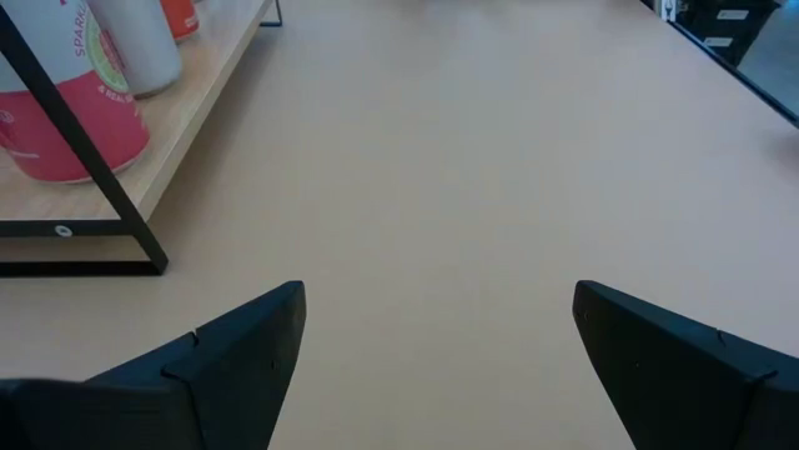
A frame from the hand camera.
1. What planar nudge makes the fingers point straight at the silver-and-red can at [68, 43] (mm)? A rough figure will do. Say it as you would aloud.
one hundred eighty-eight millimetres left / seventy-five millimetres up
2. How far across, left or right, is the shelf plank from the jaws (mm)? A rough figure will do. Say it as you would aloud.
two hundred forty millimetres left
3. remaining end effector advance to the silver-and-red can at [68, 43] (mm)? A rough figure will do. Say it as you would aloud.
one hundred thirty-six millimetres
4. Along the gripper's pointing direction, would the shelf plank lie beyond a 200 millimetres advance?
nope
